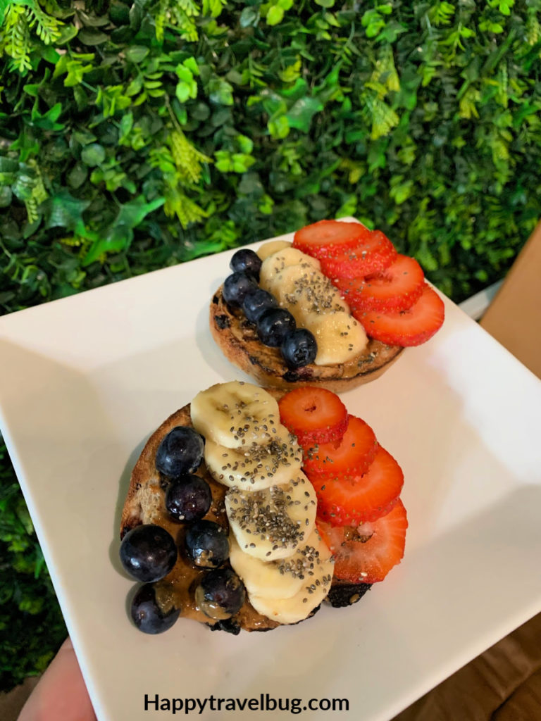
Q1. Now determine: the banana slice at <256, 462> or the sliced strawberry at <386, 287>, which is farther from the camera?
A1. the sliced strawberry

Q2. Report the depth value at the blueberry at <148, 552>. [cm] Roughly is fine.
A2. 21 centimeters

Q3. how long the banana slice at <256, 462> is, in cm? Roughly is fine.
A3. 3 centimeters

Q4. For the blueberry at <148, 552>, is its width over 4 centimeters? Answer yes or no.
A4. no

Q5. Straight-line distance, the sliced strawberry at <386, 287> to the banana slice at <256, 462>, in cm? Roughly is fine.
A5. 10 centimeters

